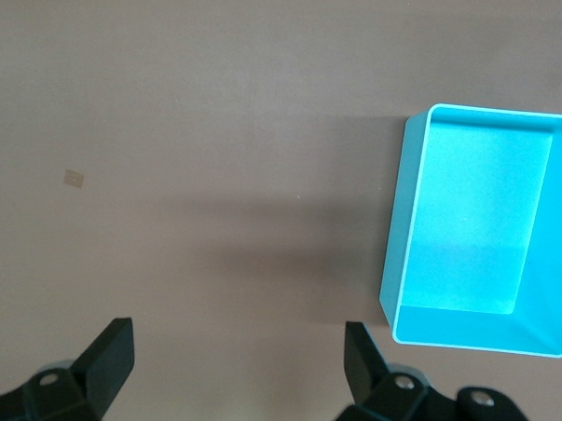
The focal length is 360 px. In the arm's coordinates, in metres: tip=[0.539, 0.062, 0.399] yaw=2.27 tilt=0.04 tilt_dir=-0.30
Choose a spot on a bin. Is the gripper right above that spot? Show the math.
Bin: at (391, 254)
Where the gripper would land: (265, 201)
Gap right in the image: about 0.186 m
Gap up in the image: about -0.077 m
Image right, in the arm's axes = (cos(yaw), sin(yaw)) = (cos(2.27), sin(2.27)) = (-0.644, 0.765)
Image up, in the arm's axes = (-sin(yaw), cos(yaw)) = (-0.765, -0.644)
Move = gap right * image right + gap up * image up = 0.186 * (-0.644, 0.765) + (-0.077) * (-0.765, -0.644) = (-0.061, 0.192) m
Target = tip + move = (0.539, 0.062) + (-0.061, 0.192) = (0.478, 0.254) m
Distance to move = sqrt((-0.061)^2 + 0.192^2) = 0.201 m
Lined up (within 0.02 m)? 0.201 >= 0.02, so no
